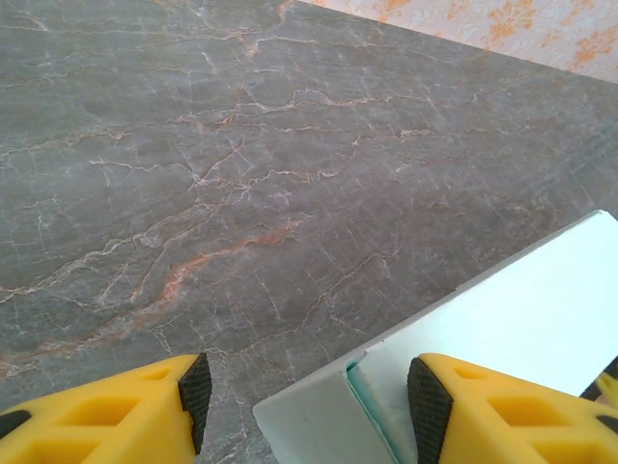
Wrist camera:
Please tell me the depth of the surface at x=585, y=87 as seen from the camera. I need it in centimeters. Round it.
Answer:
49 cm
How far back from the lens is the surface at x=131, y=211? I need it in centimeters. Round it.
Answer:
20 cm
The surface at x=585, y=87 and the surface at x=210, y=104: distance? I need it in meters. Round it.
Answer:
0.50 m
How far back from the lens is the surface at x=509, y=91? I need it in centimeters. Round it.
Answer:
41 cm
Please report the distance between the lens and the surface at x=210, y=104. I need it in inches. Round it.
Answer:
10 in
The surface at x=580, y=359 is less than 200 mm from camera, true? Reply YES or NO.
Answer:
YES
